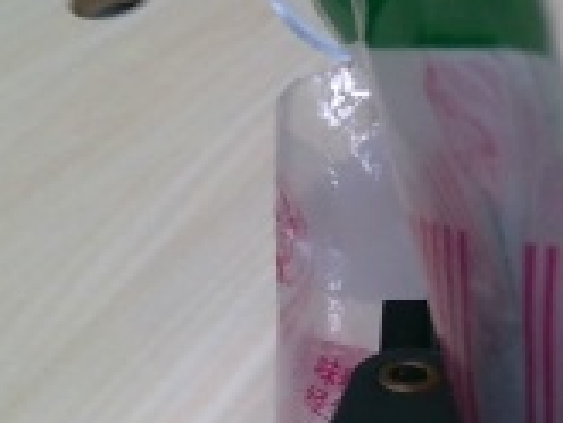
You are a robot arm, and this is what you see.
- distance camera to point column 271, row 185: 344mm.
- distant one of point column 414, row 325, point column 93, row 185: Point column 93, row 185.
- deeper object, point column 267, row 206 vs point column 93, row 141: Point column 93, row 141.
